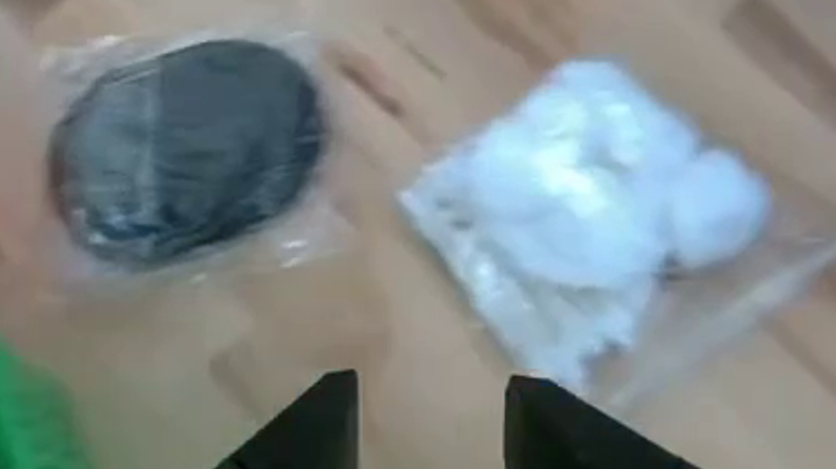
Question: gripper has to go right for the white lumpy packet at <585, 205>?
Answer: yes

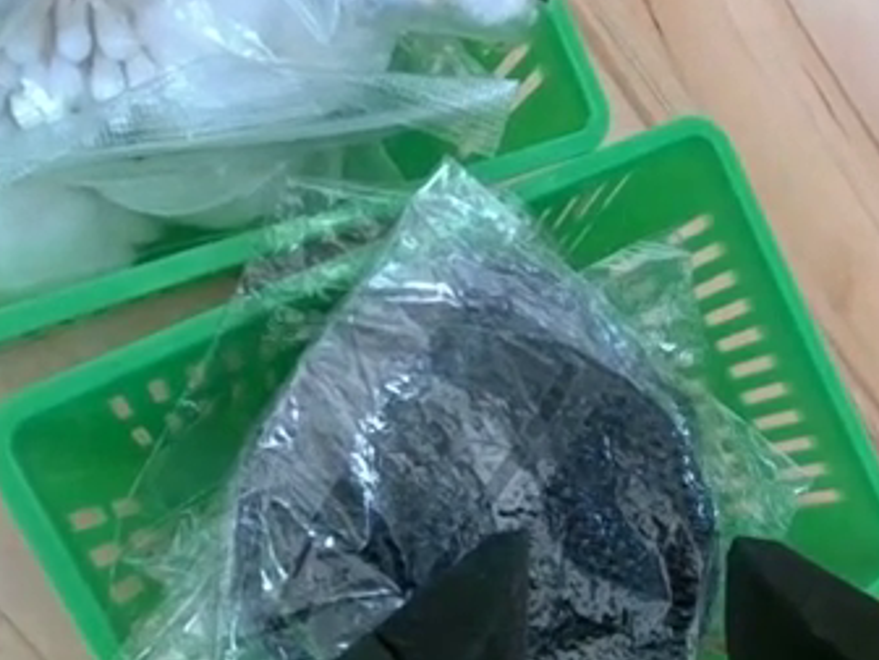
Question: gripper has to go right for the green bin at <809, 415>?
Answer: yes

